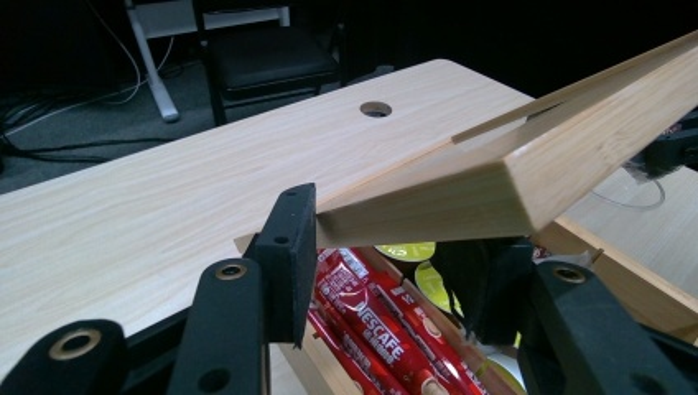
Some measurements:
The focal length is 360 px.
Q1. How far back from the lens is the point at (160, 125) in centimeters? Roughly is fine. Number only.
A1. 164

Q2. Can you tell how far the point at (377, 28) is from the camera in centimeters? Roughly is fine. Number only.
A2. 171

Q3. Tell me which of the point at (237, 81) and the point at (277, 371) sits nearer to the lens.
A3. point at (277, 371)

